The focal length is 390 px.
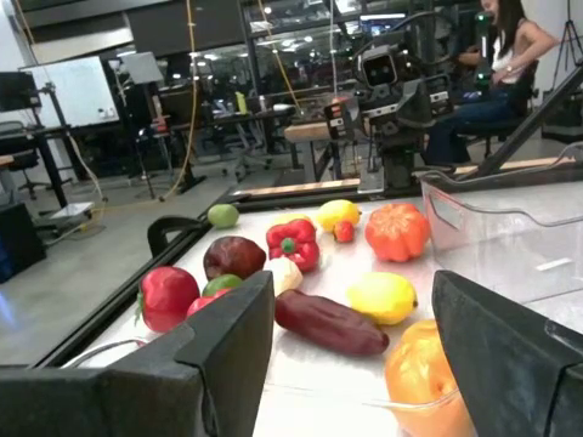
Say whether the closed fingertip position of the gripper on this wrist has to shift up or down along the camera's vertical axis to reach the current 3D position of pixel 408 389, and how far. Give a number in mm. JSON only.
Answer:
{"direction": "down", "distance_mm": 100}

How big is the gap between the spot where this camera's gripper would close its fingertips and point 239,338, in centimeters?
4.5

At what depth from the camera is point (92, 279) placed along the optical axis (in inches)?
106.35

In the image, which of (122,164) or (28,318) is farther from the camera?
(122,164)

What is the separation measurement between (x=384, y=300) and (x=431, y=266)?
0.141 meters

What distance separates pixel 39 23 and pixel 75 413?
232.91 inches

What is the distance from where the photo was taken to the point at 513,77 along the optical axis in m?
2.258

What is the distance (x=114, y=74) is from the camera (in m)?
4.236

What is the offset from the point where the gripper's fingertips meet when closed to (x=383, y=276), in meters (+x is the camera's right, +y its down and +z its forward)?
(0.078, 0.039, 0.291)

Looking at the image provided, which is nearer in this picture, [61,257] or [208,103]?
[61,257]

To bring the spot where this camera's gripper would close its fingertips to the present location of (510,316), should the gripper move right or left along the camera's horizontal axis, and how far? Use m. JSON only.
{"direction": "right", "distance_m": 0.025}

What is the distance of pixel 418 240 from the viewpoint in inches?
18.92

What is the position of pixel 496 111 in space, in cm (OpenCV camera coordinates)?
(126.2, -66.2, 233.6)

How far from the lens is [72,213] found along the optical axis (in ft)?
12.554

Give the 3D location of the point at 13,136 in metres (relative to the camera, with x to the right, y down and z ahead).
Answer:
(-2.291, -0.679, 3.391)

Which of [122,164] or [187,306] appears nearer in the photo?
[187,306]

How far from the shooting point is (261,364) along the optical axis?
8.9 centimetres

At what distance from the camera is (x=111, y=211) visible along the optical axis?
4.228m

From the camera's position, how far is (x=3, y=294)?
8.936ft

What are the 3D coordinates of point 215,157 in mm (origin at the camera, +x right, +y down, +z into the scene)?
(-938, -766, 5002)

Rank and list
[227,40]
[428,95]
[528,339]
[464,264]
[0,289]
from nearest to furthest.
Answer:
[528,339]
[464,264]
[428,95]
[0,289]
[227,40]

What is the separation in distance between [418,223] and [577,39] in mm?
5183

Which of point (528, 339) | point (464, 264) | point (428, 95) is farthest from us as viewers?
point (428, 95)

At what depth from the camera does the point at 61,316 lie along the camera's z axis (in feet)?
7.553

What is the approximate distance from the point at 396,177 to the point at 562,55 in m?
5.001

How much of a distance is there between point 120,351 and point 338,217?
1.107 feet

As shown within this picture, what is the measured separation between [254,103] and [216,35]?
87.1 centimetres
